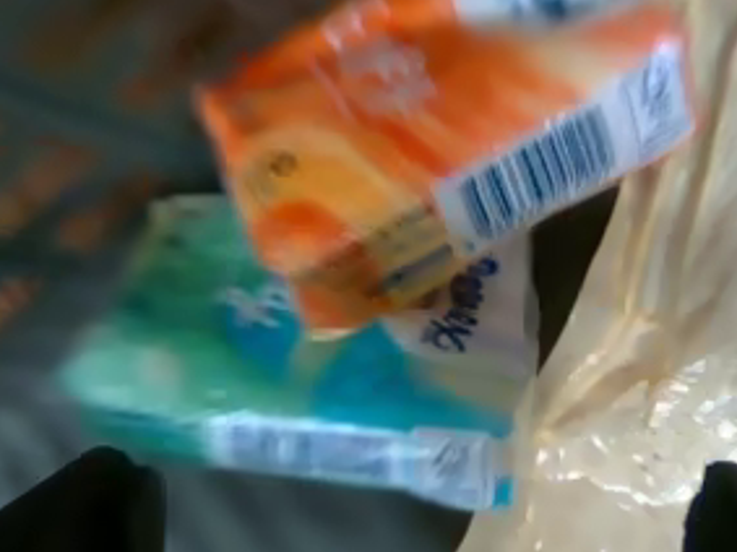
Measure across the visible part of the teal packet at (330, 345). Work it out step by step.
Actual span ≈ 7.1 cm
Endpoints: (113, 309), (531, 379)
Span in the image = √((531 − 113)² + (379 − 309)²) = 424 px
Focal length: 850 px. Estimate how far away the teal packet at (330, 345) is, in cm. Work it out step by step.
Distance from the camera = focal length × actual span / span in the image = 850 × 7.1 / 424 = 14.2 cm
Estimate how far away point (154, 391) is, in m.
0.133
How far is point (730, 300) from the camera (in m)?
0.139
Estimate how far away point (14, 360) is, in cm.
19.0
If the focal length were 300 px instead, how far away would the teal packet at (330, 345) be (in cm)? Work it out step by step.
Distance from the camera = focal length × actual span / span in the image = 300 × 7.1 / 424 = 5.0 cm
